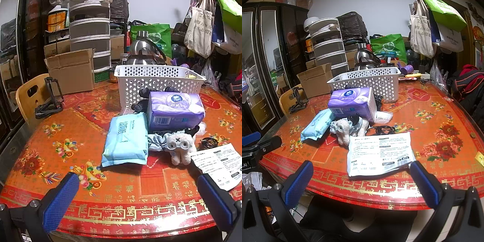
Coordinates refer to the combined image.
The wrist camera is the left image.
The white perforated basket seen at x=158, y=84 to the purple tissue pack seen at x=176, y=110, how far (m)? 0.158 m
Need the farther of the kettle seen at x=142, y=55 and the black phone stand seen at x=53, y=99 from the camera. the kettle
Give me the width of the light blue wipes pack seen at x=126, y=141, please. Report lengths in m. 0.086 m
